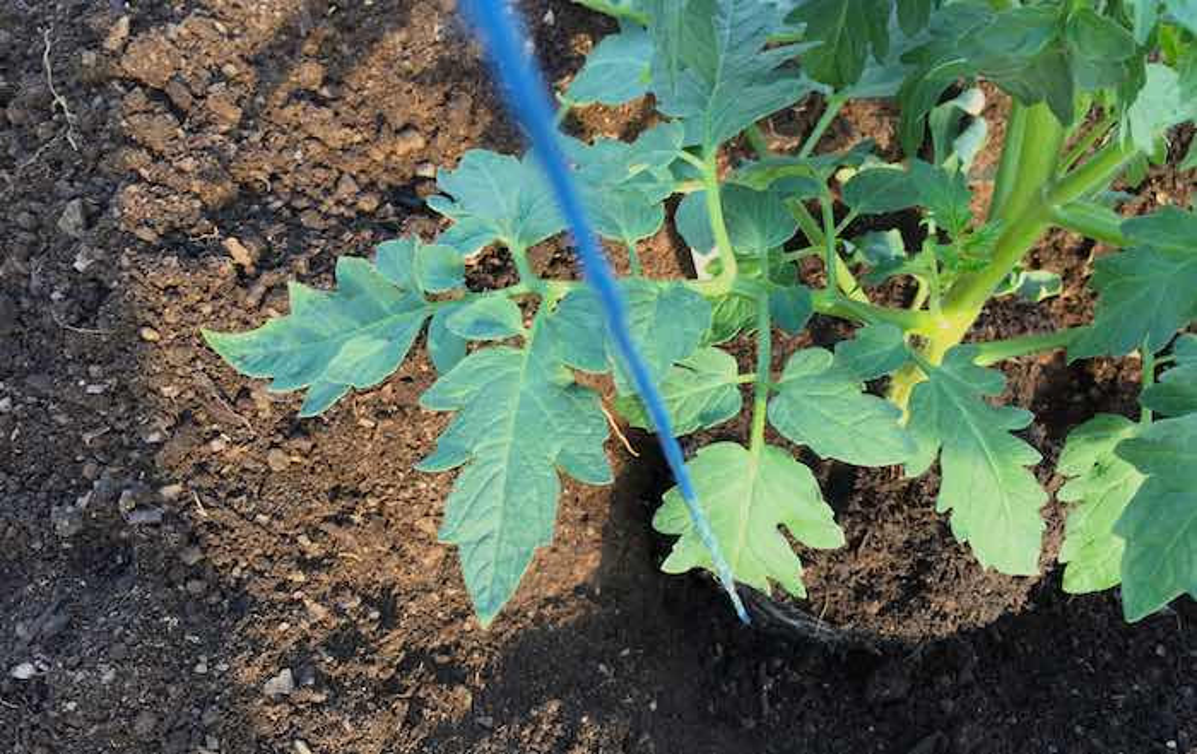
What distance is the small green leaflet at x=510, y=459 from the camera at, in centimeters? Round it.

around 47 centimeters

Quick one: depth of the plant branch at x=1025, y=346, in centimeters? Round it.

around 56 centimeters

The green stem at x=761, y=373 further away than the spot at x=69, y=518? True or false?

false

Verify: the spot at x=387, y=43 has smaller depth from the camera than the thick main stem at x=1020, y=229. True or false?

false

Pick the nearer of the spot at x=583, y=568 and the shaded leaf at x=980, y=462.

the shaded leaf at x=980, y=462

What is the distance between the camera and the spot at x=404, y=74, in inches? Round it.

around 27 inches

